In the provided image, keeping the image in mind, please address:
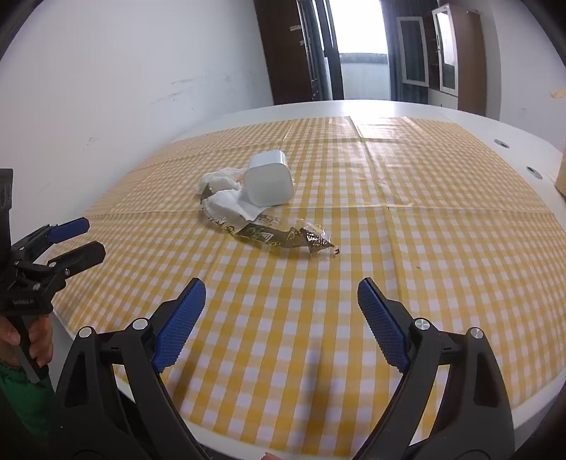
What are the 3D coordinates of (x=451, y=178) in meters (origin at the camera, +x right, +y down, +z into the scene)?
(0.287, -0.083, 0.282)

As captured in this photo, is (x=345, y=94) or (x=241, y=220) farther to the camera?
(x=345, y=94)

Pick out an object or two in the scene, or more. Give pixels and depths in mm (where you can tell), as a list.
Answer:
- yellow-and-white checked tablecloth (424, 247): 195 mm
- green sleeve (21, 393)

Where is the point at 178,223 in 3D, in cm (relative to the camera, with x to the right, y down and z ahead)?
(-15.9, -0.5, 30.8)

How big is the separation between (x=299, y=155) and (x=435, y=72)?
108.16 inches

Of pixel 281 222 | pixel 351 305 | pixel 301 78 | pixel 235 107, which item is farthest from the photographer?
pixel 301 78

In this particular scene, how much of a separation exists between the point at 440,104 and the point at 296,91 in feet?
5.604

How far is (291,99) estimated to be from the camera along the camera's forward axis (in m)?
2.096

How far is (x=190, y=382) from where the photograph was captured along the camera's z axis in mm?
132

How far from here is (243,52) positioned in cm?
141.1

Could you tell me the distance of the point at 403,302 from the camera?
157 mm

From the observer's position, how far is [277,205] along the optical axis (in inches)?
11.79

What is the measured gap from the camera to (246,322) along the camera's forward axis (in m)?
0.172

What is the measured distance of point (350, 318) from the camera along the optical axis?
0.522ft

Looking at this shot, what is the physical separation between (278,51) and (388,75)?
174.3 cm

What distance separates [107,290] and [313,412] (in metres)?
0.291

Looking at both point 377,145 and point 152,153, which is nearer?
point 377,145

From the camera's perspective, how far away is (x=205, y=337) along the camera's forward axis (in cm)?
16.5
